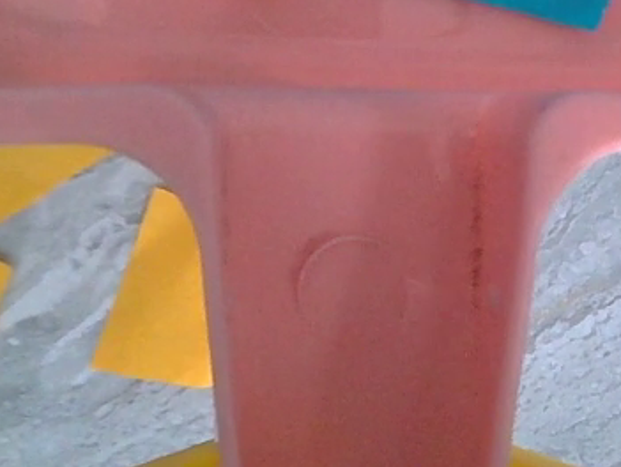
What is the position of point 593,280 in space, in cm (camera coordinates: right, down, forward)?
(8.1, 1.3, 19.5)

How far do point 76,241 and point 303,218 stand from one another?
13.7 cm

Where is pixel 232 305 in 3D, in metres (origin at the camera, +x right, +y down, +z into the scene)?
(-0.006, 0.006, 0.055)

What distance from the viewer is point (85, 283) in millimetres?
182

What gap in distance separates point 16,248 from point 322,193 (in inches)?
5.68

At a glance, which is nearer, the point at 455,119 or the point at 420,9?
the point at 455,119

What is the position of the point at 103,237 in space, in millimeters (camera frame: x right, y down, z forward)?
(-52, 1, 178)

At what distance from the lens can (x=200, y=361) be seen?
19.0 cm

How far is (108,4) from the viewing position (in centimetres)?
8.7

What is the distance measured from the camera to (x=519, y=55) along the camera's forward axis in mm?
85

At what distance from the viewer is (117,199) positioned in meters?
0.175

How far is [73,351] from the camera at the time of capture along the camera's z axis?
0.616ft

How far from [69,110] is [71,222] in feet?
0.433

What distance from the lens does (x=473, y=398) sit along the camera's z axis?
0.185 feet

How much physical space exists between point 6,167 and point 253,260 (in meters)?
0.136

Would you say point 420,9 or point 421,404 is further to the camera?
point 420,9

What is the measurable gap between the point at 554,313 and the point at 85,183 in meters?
0.133

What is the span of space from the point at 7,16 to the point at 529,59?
0.207ft

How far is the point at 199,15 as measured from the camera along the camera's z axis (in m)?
0.088

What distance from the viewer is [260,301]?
0.055m
